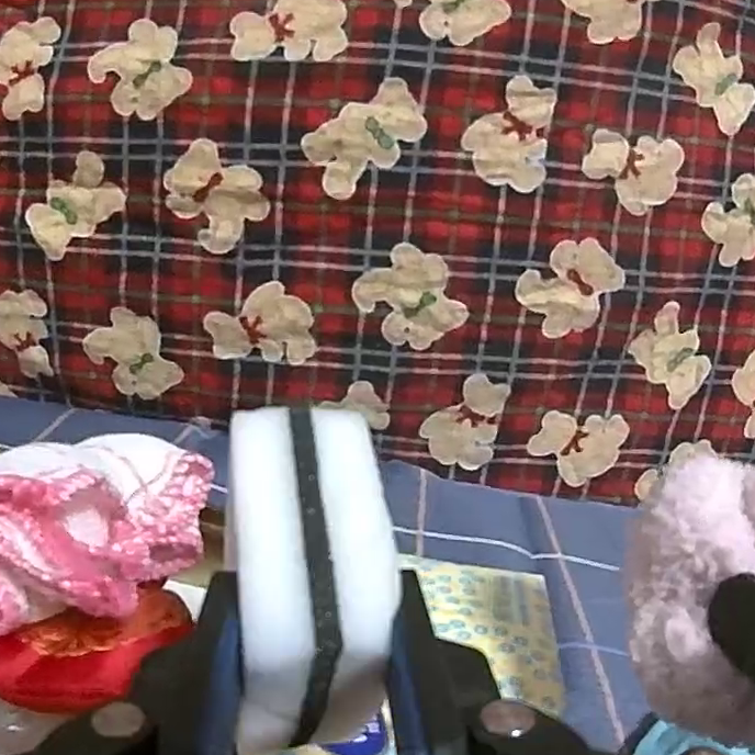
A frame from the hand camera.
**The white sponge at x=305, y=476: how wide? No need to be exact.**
1 inch

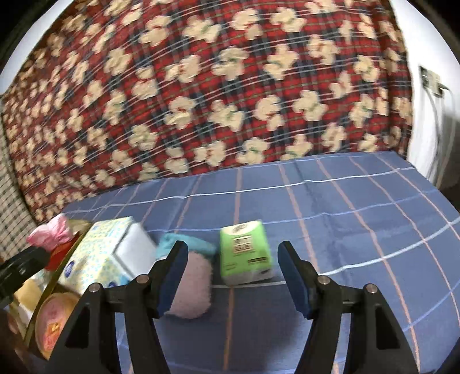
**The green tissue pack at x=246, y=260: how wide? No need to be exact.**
2 inches

